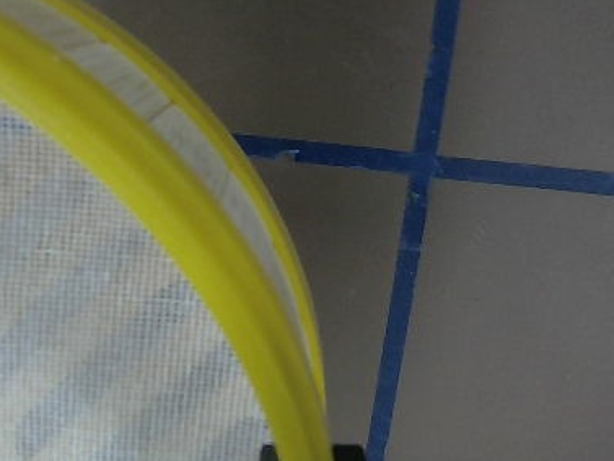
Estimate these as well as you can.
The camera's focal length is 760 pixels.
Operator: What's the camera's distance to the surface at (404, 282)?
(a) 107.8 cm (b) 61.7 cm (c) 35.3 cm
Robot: c
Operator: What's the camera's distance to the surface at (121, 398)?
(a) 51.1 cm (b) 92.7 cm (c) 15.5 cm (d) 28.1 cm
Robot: c
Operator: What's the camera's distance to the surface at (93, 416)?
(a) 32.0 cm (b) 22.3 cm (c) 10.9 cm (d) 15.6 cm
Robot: d
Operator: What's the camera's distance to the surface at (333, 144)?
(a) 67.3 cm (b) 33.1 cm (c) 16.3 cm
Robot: b
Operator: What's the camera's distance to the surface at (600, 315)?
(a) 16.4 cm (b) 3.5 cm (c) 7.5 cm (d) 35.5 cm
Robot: d
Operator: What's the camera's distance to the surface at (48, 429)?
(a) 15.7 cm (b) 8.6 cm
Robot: a
